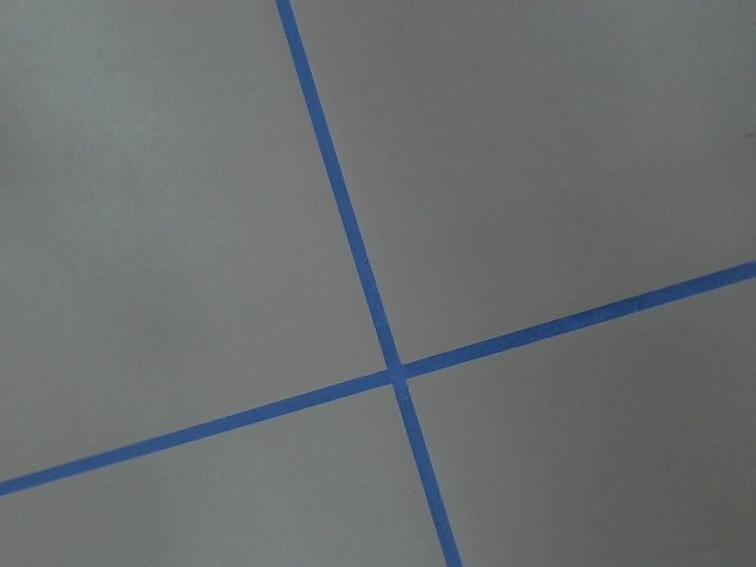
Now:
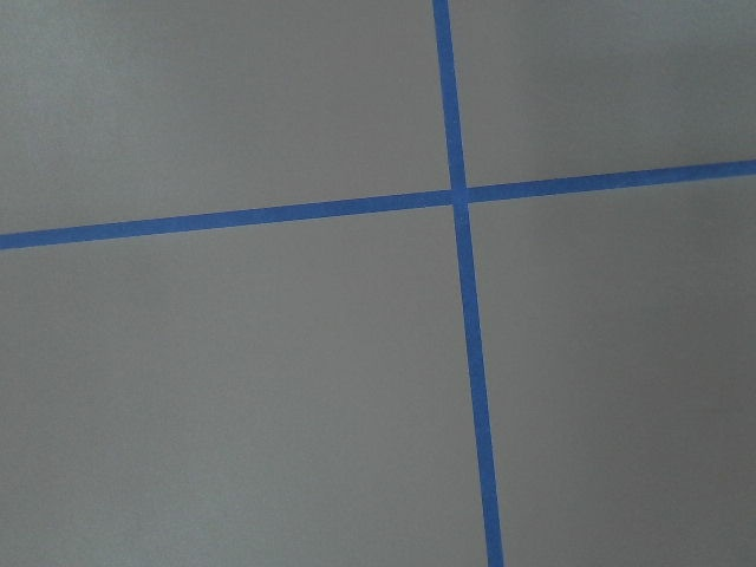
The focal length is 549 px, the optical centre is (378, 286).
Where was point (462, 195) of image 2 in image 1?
[399, 373]
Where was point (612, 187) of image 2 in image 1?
[540, 338]
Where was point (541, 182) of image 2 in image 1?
[470, 346]
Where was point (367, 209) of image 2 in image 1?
[316, 401]
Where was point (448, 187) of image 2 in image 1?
[384, 367]
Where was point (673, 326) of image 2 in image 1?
[633, 465]
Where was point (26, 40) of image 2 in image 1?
[10, 308]
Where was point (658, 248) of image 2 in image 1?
[600, 390]
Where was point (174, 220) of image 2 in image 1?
[153, 441]
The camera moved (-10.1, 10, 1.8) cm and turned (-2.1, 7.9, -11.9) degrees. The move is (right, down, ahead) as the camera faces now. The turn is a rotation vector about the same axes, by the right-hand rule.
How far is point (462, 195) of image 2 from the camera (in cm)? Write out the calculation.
In image 1: (399, 373)
Lens distortion: small
Corrected for the turn = (399, 373) rotated by (2.1, -7.9, 11.9) degrees = (307, 348)
Disparity in x = 307 - 462 = -155 px
Pixels from centre = 307 - 378 = -71 px
Depth = (focal length * move right - pixels from centre * move ahead) / disparity = (549 * (-10.1) - (-71) * 1.8) / (-155) = (-5544.9 - (-127.8)) / (-155) = -5417.1 / (-155) = 34.9 cm
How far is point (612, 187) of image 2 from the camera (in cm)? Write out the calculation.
In image 1: (540, 338)
Lens distortion: small
Corrected for the turn = (540, 338) rotated by (2.1, -7.9, 11.9) degrees = (449, 340)
Disparity in x = 449 - 612 = -163 px
Pixels from centre = 449 - 378 = 71 px
Depth = (focal length * move right - pixels from centre * move ahead) / disparity = (549 * (-10.1) - 71 * 1.8) / (-163) = (-5544.9 - 127.8) / (-163) = -5672.7 / (-163) = 34.8 cm
